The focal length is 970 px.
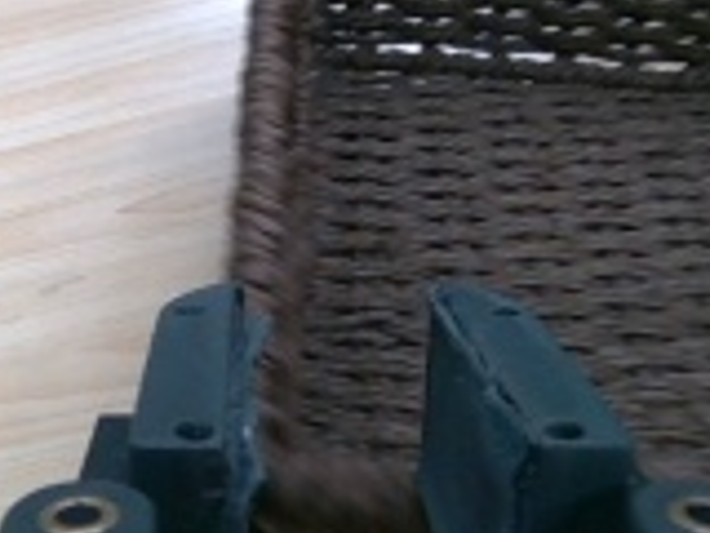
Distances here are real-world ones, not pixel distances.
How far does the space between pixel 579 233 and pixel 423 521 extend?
206 mm

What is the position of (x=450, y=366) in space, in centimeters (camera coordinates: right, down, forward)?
(0.9, 1.0, 9.9)

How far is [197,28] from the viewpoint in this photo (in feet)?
1.32

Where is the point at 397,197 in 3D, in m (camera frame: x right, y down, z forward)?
(0.012, -0.021, 0.309)

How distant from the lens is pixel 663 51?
1.158 ft

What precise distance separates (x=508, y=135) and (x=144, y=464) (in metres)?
0.28

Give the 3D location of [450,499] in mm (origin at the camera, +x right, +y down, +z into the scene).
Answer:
(9, 23, 96)

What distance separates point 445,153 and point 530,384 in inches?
9.57

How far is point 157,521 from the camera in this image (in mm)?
68

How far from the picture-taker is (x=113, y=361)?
27.7 centimetres

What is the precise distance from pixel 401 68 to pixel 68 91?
12.8 cm

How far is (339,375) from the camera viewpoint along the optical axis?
10.01 inches

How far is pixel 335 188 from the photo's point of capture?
1.008 ft

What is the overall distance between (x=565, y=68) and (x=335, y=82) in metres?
0.08

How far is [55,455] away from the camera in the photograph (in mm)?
252

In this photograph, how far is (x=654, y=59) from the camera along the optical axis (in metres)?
0.35

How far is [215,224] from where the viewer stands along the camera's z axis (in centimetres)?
32.0
